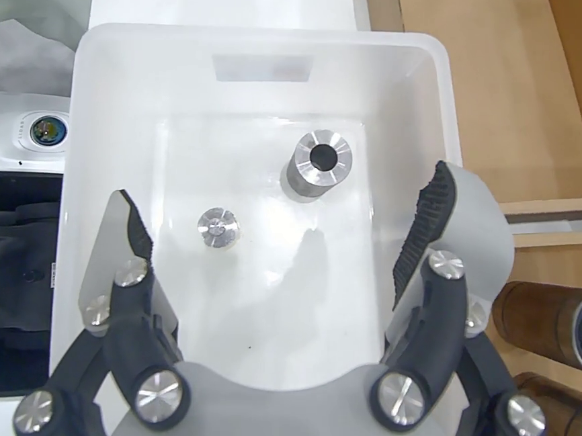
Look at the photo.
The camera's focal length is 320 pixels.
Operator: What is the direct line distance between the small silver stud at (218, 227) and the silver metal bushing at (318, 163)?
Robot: ~0.074 m
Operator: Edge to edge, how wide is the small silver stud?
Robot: Best guess: 0.022 m.
